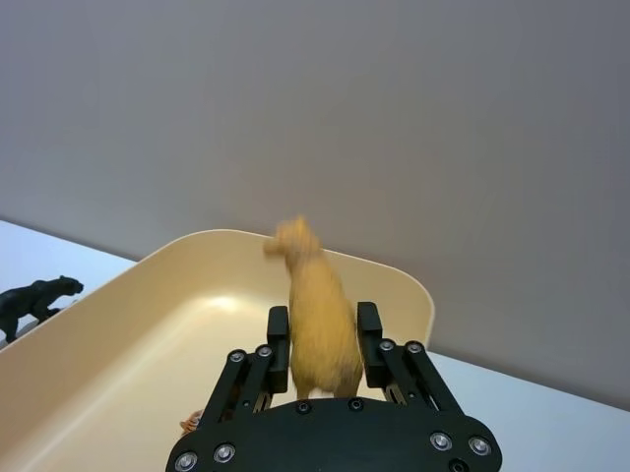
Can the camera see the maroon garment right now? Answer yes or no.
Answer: No
